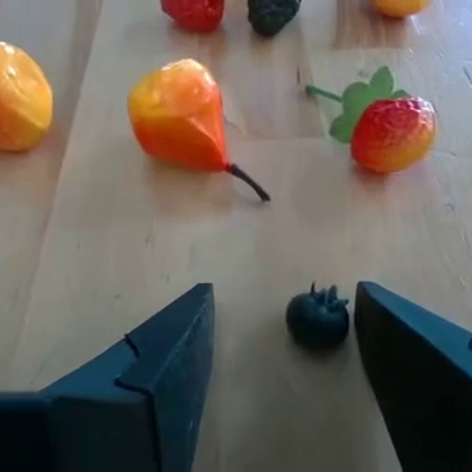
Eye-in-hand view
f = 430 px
Q: I need the actual distance from the green leaf near <382, 83> to the dark berry near <317, 314>, not the on-screen one.
(A) 3 inches
(B) 6 inches
A: (A)
Q: i wonder if the dark berry near <317, 314> is wider than 1 inch
(A) Yes
(B) No
A: (B)
Q: The dark berry near <317, 314> or the green leaf near <382, 83>: which one is farther away from the camera?
(A) the green leaf
(B) the dark berry
A: (A)
